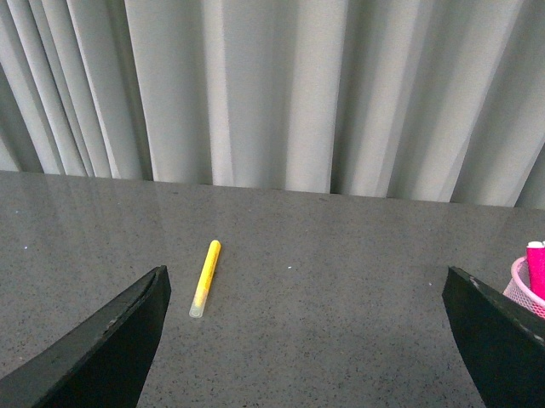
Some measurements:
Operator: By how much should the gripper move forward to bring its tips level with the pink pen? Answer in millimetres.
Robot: 208 millimeters
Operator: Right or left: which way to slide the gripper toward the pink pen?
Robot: right
